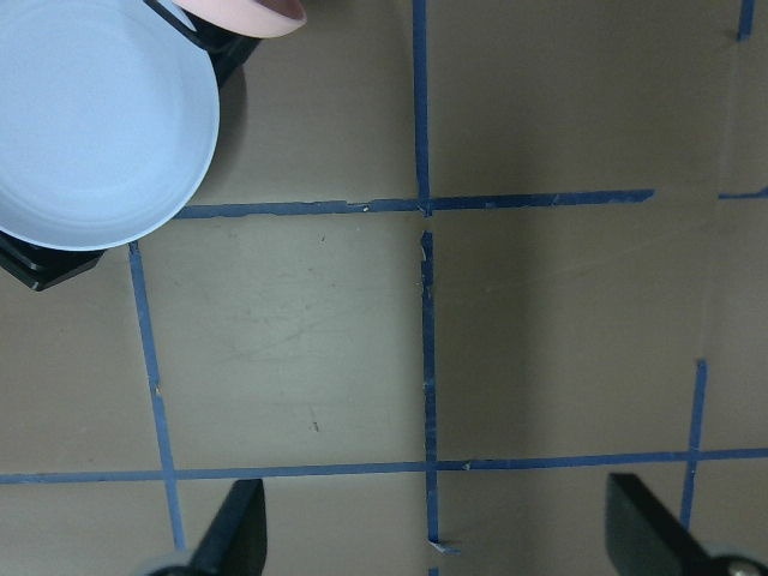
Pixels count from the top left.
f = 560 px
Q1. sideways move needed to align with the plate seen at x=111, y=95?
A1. left by 22.0cm

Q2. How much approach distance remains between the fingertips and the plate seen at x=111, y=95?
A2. 27.3cm

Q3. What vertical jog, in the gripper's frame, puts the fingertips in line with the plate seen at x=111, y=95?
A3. up by 17.3cm

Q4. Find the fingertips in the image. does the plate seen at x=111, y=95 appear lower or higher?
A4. higher

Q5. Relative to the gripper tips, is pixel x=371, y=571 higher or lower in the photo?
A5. lower

